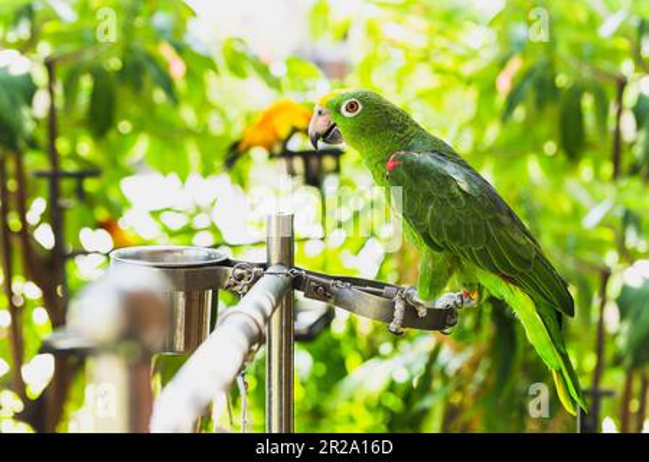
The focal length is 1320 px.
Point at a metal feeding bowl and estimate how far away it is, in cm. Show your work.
Position in the image: (179, 288)
Endpoints: (157, 246), (204, 340)
Apparent size = √((204 − 157)² + (340 − 246)²) = 105 px
Physical size ≈ 8.8 cm
Distance = focal length × physical size ÷ apparent size = 1320 × 8.8 ÷ 105 = 110.6 cm
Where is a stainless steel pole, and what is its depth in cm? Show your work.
Position in the image: (280, 332)
Endpoints: (277, 430), (280, 214)
Apparent size = √((280 − 277)² + (430 − 214)²) = 216 px
Physical size ≈ 18.3 cm
Distance = focal length × physical size ÷ apparent size = 1320 × 18.3 ÷ 216 = 111.8 cm
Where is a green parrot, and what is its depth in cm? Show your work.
Position in the image: (456, 223)
Endpoints: (338, 93), (583, 407)
Apparent size = √((583 − 338)² + (407 − 93)²) = 398 px
Physical size ≈ 38.4 cm
Distance = focal length × physical size ÷ apparent size = 1320 × 38.4 ÷ 398 = 127.4 cm
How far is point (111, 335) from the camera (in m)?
0.785
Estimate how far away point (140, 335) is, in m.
0.798
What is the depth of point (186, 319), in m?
1.109
